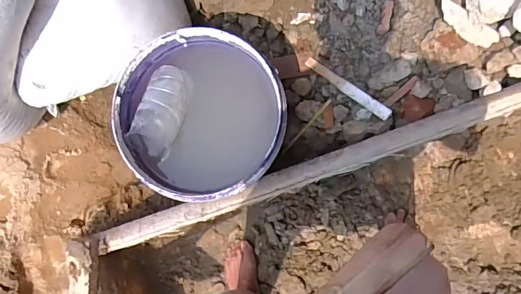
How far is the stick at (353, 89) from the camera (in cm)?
95.7
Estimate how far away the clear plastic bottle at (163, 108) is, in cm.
79.5
